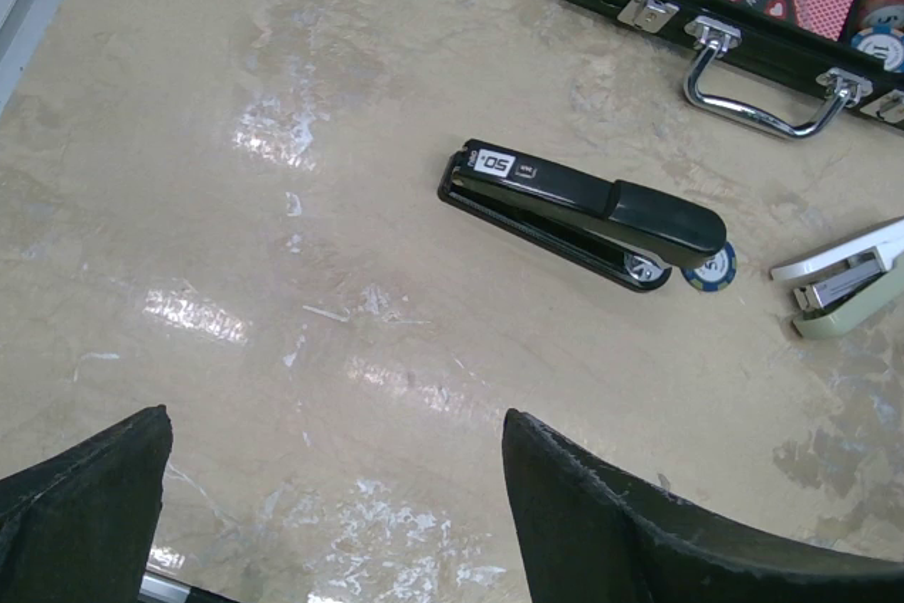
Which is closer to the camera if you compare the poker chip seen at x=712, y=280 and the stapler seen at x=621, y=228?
the stapler
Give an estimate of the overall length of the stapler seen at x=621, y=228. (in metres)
approximately 0.144 m
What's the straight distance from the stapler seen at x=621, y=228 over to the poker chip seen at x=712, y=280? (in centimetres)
approximately 11.1 cm
